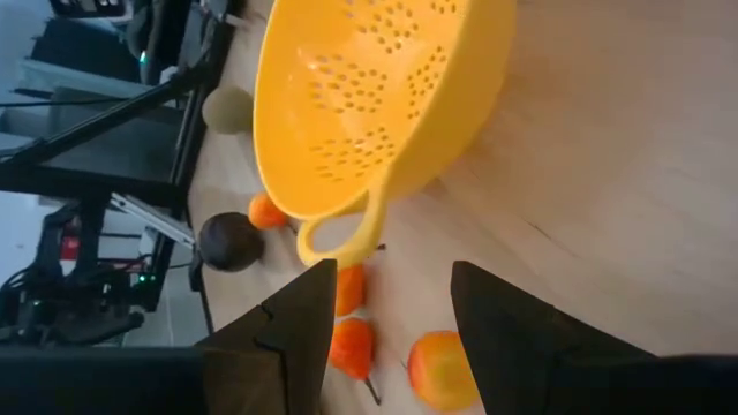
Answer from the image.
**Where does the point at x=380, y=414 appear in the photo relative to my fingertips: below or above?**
The point at x=380, y=414 appears below the fingertips in the photo.

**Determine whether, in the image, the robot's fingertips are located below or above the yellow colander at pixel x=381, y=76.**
The robot's fingertips appear below the yellow colander at pixel x=381, y=76 in the image.

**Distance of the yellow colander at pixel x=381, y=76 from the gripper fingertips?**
approx 146 mm

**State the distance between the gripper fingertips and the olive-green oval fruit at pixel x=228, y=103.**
The olive-green oval fruit at pixel x=228, y=103 is 349 mm away.

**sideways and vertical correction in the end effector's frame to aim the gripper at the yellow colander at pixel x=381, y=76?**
In the gripper frame, pointing the fingers straight at the yellow colander at pixel x=381, y=76 calls for a shift of 2 mm left and 53 mm up.

